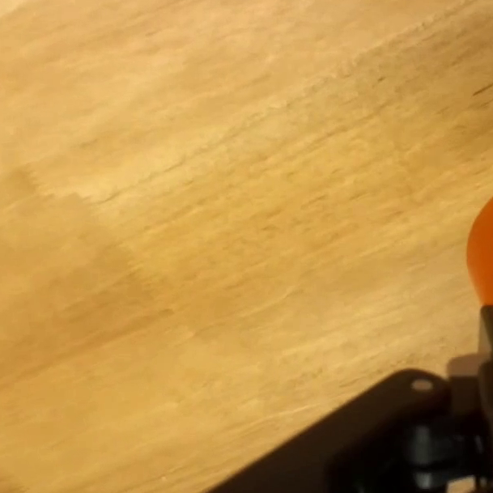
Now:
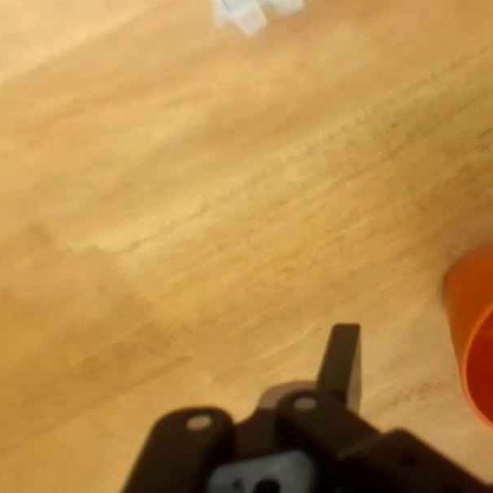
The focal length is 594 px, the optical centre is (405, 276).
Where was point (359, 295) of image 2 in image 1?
[343, 258]
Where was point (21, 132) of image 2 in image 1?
[1, 74]
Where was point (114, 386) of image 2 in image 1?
[100, 335]
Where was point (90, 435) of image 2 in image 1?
[78, 381]
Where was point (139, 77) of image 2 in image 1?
[114, 19]
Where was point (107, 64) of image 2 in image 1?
[81, 5]
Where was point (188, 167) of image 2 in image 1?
[165, 116]
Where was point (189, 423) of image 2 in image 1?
on the gripper
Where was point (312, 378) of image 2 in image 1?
[295, 342]
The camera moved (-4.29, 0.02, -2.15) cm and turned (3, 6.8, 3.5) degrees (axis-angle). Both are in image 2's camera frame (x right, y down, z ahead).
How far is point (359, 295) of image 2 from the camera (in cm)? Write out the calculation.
Same point in image 1: (343, 258)
Lens distortion: small
Corrected for the turn = (343, 258) rotated by (-3, -6.8, -3.5) degrees = (270, 295)
Parallax in x = 270 - 359 = -89 px
Pixels from centre = 270 - 405 = -135 px
Depth = (focal length * move right - pixels from centre * move ahead) / parallax = (594 * (-4.29) - (-135) * (-2.15)) / (-89) = (-2548.26 - 290.25) / (-89) = -2838.51 / (-89) = 31.9 cm
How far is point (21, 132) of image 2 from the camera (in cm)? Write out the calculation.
Same point in image 1: (1, 74)
Lens distortion: small
Corrected for the turn = (1, 74) rotated by (-3, -6.8, -3.5) degrees = (-116, 120)
Parallax in x = -116 - 21 = -137 px
Pixels from centre = -116 - 405 = -521 px
Depth = (focal length * move right - pixels from centre * move ahead) / parallax = (594 * (-4.29) - (-521) * (-2.15)) / (-137) = (-2548.26 - 1120.15) / (-137) = -3668.41 / (-137) = 26.8 cm
